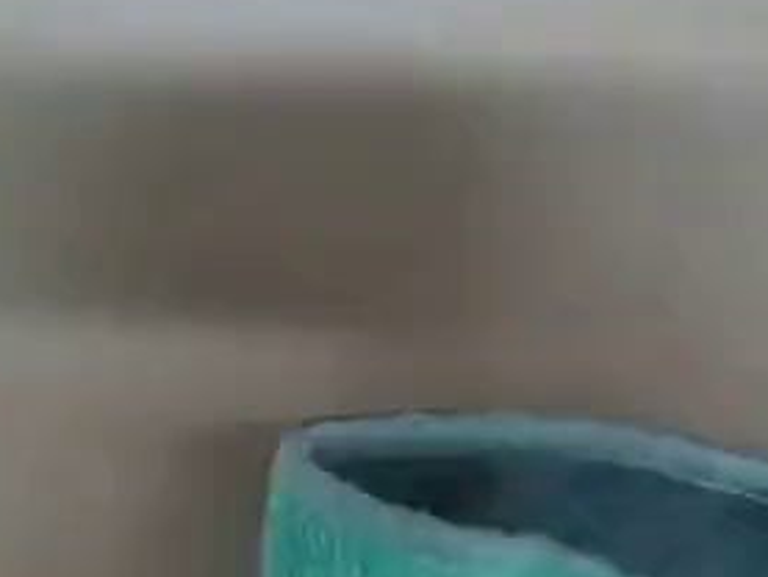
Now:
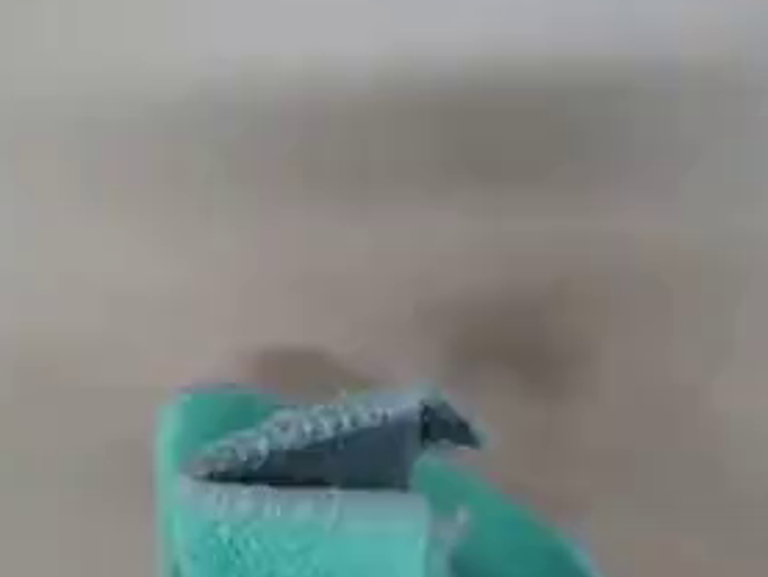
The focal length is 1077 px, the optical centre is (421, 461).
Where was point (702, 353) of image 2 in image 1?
out of view
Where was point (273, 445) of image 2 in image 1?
moved
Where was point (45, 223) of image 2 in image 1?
out of view
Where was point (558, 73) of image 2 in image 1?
out of view
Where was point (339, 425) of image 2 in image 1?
moved
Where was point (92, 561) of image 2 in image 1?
out of view
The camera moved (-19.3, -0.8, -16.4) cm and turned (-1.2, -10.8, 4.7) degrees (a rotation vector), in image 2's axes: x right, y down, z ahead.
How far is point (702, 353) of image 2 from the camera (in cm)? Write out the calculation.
Match in image 1: out of view, so can't triangulate
Depth ≈ 31.7 cm
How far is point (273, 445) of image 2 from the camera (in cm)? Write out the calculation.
Match in image 1: it moved, so can't triangulate
Depth ≈ 14.8 cm
